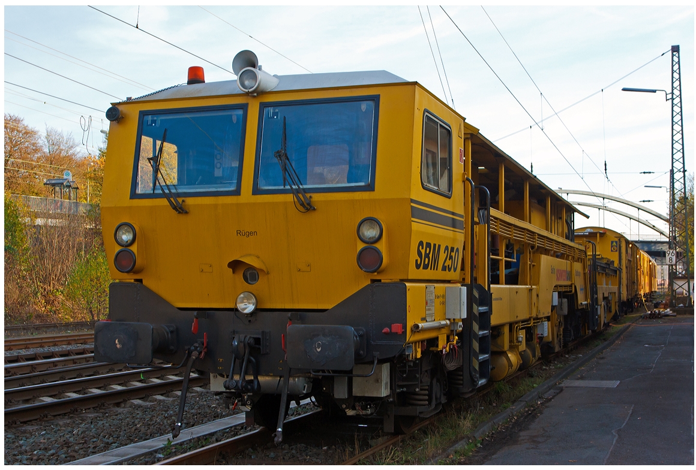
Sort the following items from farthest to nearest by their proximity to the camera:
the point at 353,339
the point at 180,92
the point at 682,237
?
1. the point at 682,237
2. the point at 180,92
3. the point at 353,339

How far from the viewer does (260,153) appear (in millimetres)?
5783

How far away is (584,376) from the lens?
11.6 meters

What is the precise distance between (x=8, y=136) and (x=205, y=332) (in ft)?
112

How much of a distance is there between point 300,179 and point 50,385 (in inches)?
226

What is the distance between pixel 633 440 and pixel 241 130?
4993 millimetres

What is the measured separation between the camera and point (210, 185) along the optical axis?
5909 mm

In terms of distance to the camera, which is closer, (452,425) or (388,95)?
(388,95)

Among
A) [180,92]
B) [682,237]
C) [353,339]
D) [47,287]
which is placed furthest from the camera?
[682,237]

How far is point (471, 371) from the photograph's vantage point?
6.79m

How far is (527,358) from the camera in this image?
9744 millimetres

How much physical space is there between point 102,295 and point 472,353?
60.7 feet

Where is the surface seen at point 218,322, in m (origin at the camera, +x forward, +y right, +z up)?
(5.86, -1.16, -0.78)

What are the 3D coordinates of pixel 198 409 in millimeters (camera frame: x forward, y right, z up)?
(8589, -1959, -2282)

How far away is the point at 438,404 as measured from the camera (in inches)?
268

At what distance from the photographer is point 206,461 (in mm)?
5861

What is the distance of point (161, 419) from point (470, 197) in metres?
4.50

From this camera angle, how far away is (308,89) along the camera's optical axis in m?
5.76

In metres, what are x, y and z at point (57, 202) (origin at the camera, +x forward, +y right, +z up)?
(25.46, -11.27, 1.25)

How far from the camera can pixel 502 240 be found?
8.51 metres

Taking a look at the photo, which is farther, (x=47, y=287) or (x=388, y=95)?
(x=47, y=287)

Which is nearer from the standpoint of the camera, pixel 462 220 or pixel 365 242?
pixel 365 242

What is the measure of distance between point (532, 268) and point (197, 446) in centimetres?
585
